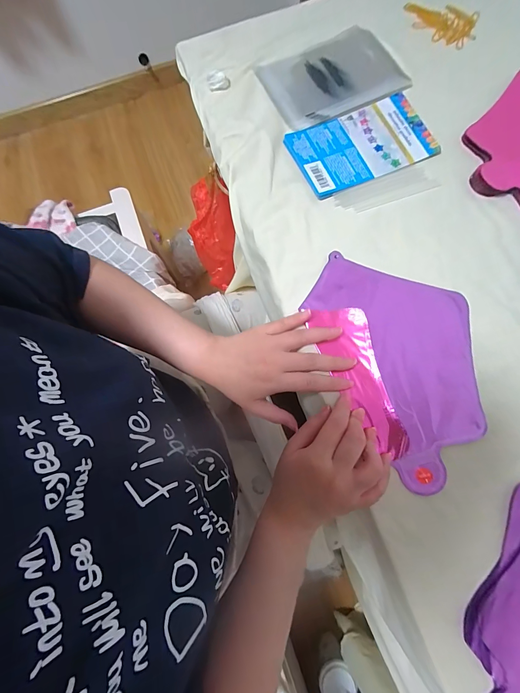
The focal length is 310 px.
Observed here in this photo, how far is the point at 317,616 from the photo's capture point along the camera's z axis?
3.033 ft

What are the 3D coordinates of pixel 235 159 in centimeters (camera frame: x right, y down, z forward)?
(-3.4, -26.0, 42.8)

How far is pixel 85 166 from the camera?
1.51m

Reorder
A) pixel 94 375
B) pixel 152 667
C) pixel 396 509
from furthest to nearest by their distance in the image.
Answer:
pixel 396 509 → pixel 94 375 → pixel 152 667

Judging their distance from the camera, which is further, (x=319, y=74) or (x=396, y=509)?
(x=319, y=74)

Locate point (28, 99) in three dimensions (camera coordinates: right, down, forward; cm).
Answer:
(-103.0, -110.0, 137.1)

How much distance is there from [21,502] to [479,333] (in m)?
0.43

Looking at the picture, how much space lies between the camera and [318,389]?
338 millimetres

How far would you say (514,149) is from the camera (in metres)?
0.44

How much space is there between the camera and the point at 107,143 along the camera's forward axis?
149.4 cm

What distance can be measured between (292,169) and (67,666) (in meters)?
0.50

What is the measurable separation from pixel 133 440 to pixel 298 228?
1.018ft

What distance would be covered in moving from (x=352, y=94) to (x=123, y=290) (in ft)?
1.44

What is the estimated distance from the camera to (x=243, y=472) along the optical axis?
51.1 cm

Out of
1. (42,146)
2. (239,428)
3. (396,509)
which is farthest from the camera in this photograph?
(42,146)

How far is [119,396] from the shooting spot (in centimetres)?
25.9

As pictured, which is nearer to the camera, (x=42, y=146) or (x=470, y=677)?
(x=470, y=677)

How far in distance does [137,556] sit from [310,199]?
42.2 cm

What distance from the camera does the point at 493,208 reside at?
15.70 inches

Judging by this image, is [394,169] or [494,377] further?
[394,169]

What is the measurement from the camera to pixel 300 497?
309 millimetres

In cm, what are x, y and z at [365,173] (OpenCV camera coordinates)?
(14.4, -23.5, 41.9)

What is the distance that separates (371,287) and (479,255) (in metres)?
0.15
